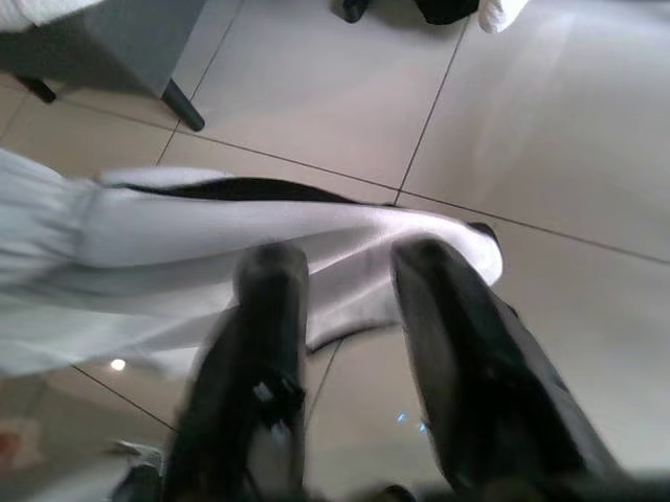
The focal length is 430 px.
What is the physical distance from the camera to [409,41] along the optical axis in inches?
32.90

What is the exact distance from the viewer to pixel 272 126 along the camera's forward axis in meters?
0.870

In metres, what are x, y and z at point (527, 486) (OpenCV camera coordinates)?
(0.033, 0.041, 0.072)

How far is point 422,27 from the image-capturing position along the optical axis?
838 millimetres

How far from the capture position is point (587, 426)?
0.081 meters

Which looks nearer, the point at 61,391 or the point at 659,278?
the point at 659,278

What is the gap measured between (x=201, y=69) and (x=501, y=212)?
2.469 feet

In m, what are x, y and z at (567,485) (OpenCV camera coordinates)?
(0.039, 0.040, 0.069)

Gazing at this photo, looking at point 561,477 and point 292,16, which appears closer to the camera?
point 561,477

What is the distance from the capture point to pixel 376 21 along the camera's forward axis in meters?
0.873

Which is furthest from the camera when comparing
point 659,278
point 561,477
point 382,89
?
point 382,89

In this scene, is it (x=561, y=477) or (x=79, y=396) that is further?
(x=79, y=396)

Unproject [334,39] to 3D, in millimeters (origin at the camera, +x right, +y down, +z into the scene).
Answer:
(1, -439, 890)

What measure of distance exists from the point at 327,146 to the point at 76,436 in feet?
2.452

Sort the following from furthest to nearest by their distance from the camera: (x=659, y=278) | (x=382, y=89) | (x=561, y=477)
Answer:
(x=382, y=89), (x=659, y=278), (x=561, y=477)

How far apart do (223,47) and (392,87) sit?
0.447 meters

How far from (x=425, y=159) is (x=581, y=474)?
73.0 cm

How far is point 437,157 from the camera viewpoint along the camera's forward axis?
75.7 cm

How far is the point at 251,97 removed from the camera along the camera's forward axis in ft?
2.988

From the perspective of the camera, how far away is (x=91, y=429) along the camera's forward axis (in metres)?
0.810

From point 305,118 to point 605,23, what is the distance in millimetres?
578

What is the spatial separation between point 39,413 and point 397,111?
0.943m

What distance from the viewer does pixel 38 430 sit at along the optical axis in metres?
0.849
